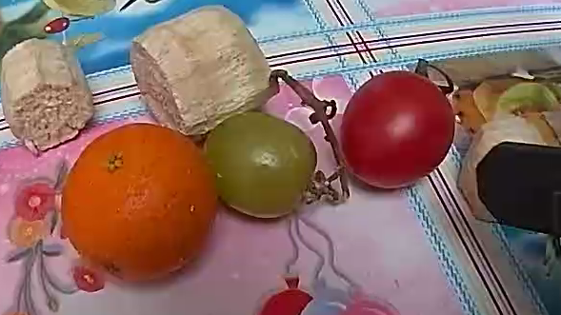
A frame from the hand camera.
How much jaw opening does the red tomato at pixel (399, 118) require?
Answer:
3.2 cm
What's the camera's distance to the red tomato at pixel (399, 118)?
Answer:
14.3 cm
